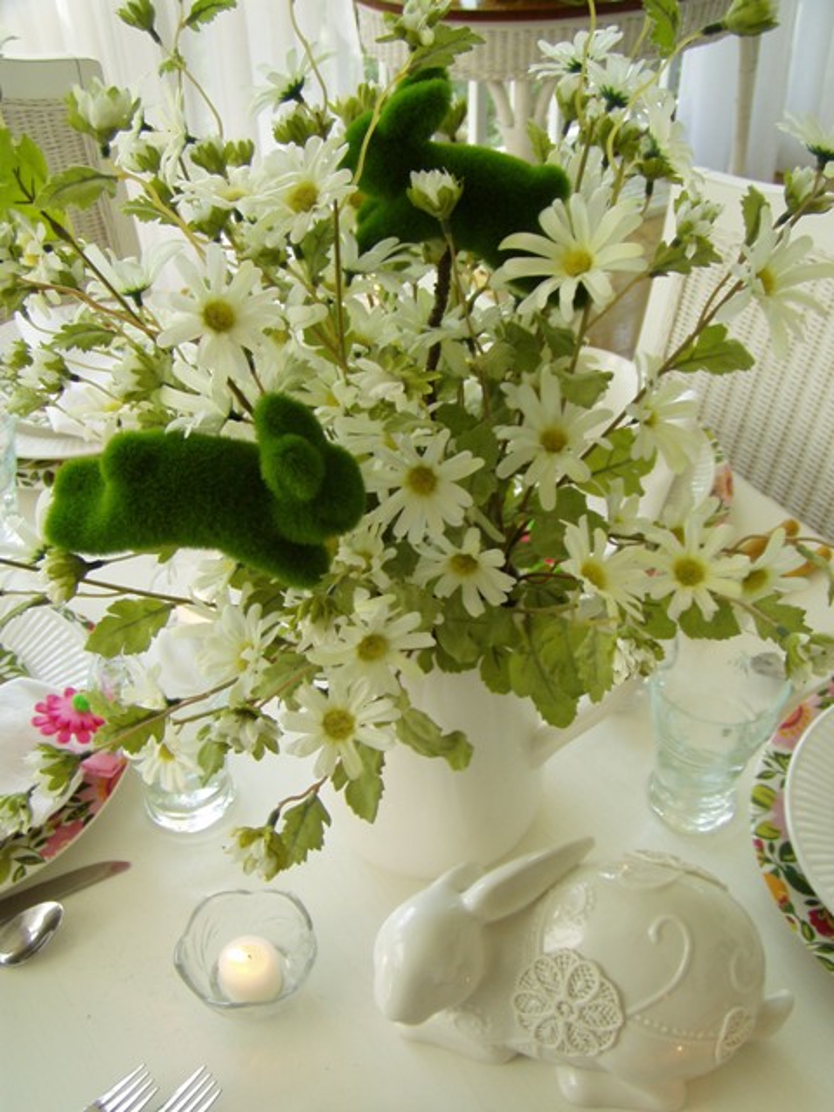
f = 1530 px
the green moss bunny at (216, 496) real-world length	12.7cm
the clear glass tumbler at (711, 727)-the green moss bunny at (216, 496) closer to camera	the green moss bunny
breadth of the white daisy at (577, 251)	6.0cm
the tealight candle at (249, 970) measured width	3.7cm
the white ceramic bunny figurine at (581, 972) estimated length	20.6cm
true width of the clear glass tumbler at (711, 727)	7.0cm
